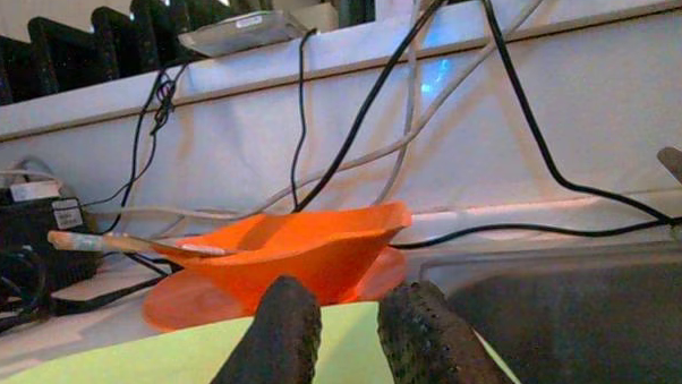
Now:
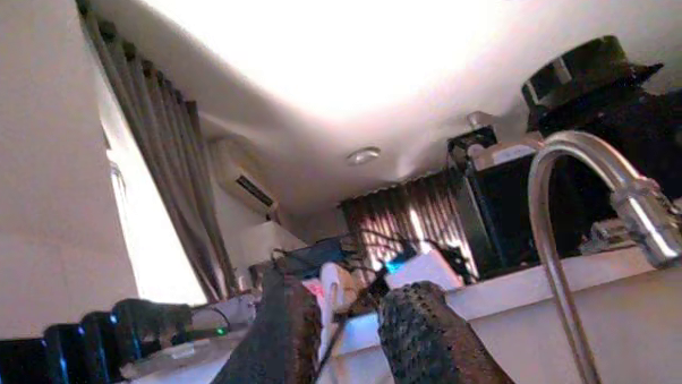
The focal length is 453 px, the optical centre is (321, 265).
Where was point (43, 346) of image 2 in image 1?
[91, 32]
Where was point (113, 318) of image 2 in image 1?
[167, 1]
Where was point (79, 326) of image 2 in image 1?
[130, 13]
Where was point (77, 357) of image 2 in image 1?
[128, 50]
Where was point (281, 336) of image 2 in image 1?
on the gripper
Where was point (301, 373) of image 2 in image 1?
on the gripper
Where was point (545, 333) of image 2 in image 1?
[673, 49]
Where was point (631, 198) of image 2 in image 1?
out of view
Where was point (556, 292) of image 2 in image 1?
out of view
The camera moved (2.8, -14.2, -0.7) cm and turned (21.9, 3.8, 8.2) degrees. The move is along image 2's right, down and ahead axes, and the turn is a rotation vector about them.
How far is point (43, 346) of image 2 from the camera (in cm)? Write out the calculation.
Same point in image 1: (91, 32)
Lens distortion: small
Without the rotation = (91, 32) rotated by (-21.9, -3.8, -8.2) degrees = (59, 252)
Disparity in y = 252 - 346 = -94 px
Pixels from centre = 252 - 265 = -13 px
Depth = (focal length · move down - pixels from centre · move ahead) / disparity = (453 · (-14.2) - (-13) · (-0.7)) / (-94) = (-6432.6 - 9.1) / (-94) = -6441.7 / (-94) = 68.5 cm
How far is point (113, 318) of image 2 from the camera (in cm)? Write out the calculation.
Same point in image 1: (167, 1)
Lens distortion: small
Without the rotation = (167, 1) rotated by (-21.9, -3.8, -8.2) degrees = (132, 218)
Disparity in y = 218 - 318 = -100 px
Pixels from centre = 218 - 265 = -47 px
Depth = (focal length · move down - pixels from centre · move ahead) / disparity = (453 · (-14.2) - (-47) · (-0.7)) / (-100) = (-6432.6 - 32.9) / (-100) = -6465.5 / (-100) = 64.7 cm
